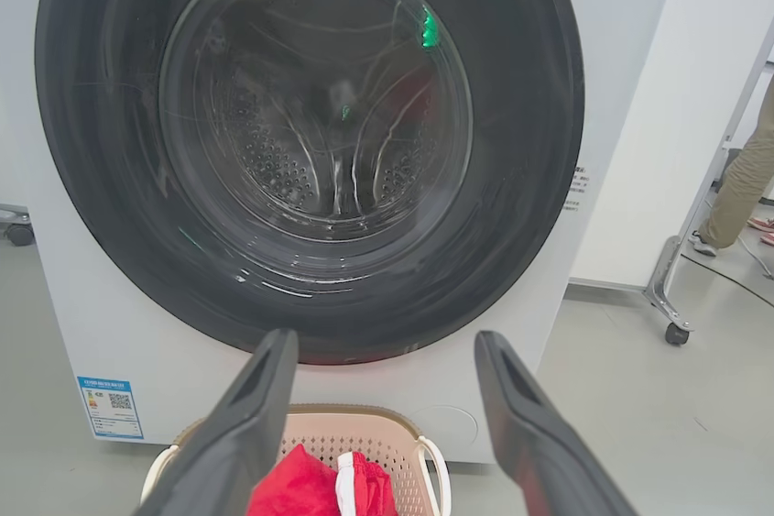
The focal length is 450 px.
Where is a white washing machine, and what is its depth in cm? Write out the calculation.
Pixel: (301, 129)
Edge pixels: (29, 204), (590, 204)
Size in the image = 590 - 29 = 561 px
Physical size ≈ 54.5 cm
Depth = focal length · physical size / size in the image = 450 · 54.5 / 561 = 43.7 cm
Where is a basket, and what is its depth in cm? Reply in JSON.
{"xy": [338, 430], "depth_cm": 53.8}
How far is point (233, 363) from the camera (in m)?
0.525
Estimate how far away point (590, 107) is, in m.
0.408
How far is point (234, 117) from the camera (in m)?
0.431
